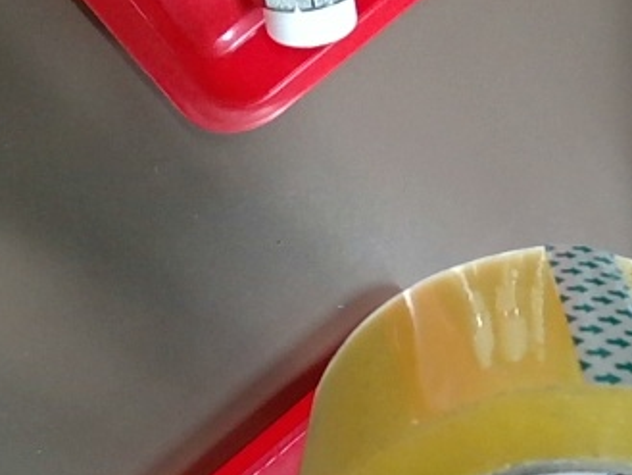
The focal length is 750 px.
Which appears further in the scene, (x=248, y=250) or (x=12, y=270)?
(x=248, y=250)

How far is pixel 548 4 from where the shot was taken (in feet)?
1.45

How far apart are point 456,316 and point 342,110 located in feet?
0.94

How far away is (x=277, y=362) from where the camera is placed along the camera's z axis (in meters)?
0.51

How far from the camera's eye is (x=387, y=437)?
116 mm

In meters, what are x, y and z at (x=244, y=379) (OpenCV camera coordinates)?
(-0.047, 0.096, 0.502)

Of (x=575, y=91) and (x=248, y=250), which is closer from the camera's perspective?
(x=248, y=250)

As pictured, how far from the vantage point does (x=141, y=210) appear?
1.244ft

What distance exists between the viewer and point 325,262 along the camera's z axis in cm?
47.6

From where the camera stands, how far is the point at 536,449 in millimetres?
110

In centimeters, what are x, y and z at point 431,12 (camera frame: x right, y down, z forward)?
(6.2, -12.0, 40.1)

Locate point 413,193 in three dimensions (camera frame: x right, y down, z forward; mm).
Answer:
(64, -28, 481)

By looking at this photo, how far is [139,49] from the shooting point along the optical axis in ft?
0.98

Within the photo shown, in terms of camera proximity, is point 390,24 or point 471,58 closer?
point 390,24

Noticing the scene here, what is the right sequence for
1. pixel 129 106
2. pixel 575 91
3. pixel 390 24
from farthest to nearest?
1. pixel 575 91
2. pixel 390 24
3. pixel 129 106

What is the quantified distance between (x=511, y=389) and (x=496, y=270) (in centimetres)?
4.0

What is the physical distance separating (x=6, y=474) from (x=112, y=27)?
0.927 feet

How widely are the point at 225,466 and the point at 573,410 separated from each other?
46.9cm

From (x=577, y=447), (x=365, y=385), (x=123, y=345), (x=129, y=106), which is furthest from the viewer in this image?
(x=123, y=345)

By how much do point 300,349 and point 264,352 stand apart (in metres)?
0.03

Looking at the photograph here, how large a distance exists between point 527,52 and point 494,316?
1.207 feet

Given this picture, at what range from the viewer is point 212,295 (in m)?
0.44

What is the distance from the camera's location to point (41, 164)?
1.108 ft
